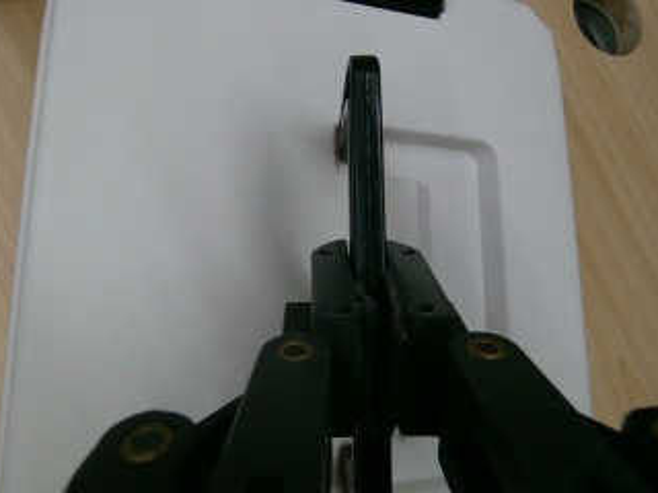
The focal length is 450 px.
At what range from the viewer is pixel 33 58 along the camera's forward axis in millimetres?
183

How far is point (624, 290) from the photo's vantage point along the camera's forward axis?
0.780 ft

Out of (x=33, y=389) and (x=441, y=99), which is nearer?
(x=33, y=389)

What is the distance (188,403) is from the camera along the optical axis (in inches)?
6.11

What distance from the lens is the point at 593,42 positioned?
284 mm

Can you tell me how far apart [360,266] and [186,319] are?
0.093 meters

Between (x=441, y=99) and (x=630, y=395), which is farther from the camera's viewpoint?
(x=630, y=395)

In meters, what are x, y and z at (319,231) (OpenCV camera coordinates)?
(-0.004, -0.006, 0.181)

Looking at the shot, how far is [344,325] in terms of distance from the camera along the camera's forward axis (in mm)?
77

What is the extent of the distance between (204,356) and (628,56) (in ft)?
0.978

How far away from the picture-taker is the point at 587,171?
0.809ft

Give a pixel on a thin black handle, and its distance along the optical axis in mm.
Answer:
(362, 155), 95 mm

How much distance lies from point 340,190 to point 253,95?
0.173 feet

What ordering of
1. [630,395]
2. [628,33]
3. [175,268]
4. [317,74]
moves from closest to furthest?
[175,268] < [317,74] < [630,395] < [628,33]

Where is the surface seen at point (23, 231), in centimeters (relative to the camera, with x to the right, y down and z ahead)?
(-10.5, -0.5, 15.2)

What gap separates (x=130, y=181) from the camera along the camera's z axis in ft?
0.542

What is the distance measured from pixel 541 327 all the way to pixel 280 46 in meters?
0.165

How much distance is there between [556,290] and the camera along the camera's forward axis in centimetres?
19.8
